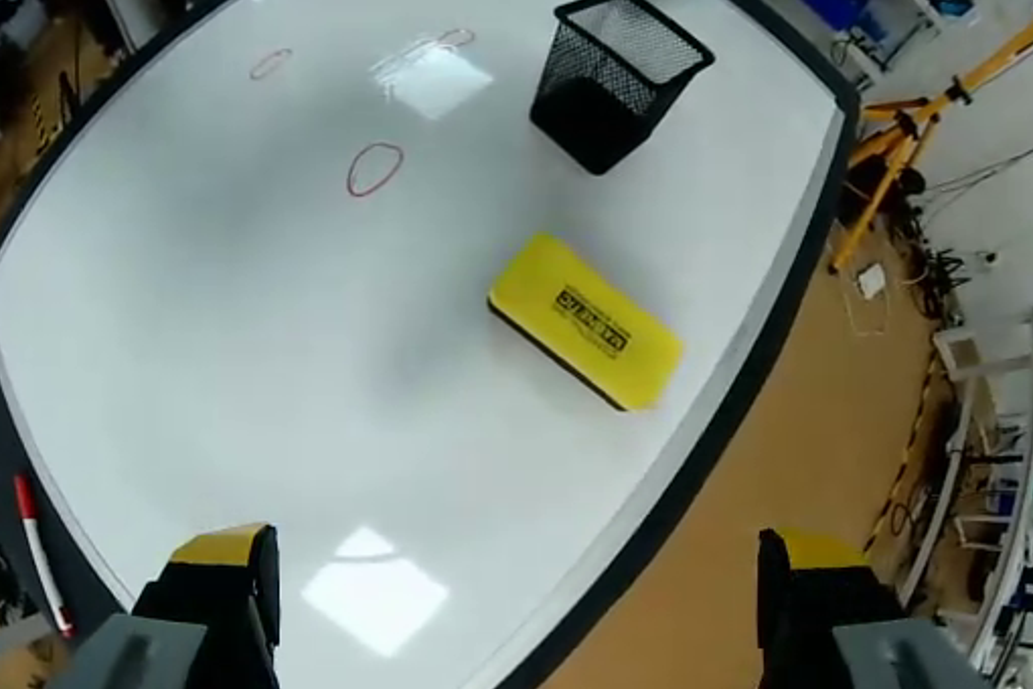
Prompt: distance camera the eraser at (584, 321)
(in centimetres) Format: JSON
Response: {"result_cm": 22.8}

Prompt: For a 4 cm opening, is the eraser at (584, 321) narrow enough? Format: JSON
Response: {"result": false}

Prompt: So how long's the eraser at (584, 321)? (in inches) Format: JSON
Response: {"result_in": 4.4}

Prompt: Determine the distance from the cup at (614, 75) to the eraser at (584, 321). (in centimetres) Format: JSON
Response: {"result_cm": 13.7}

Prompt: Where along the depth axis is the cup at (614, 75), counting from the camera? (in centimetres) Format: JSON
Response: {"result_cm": 19.1}

